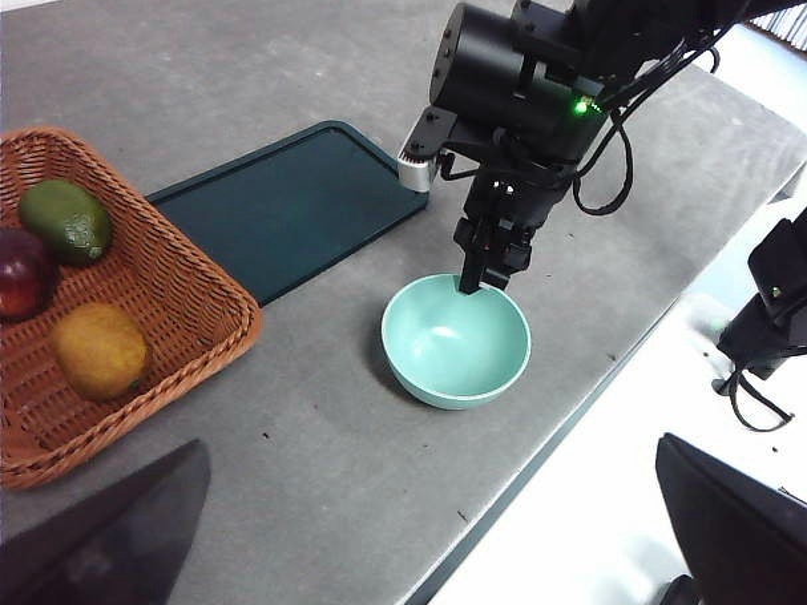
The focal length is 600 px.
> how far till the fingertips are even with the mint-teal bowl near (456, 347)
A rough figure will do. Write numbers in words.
Thirty-eight centimetres
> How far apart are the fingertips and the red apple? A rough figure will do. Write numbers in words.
Forty-three centimetres
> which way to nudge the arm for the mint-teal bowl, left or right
Right
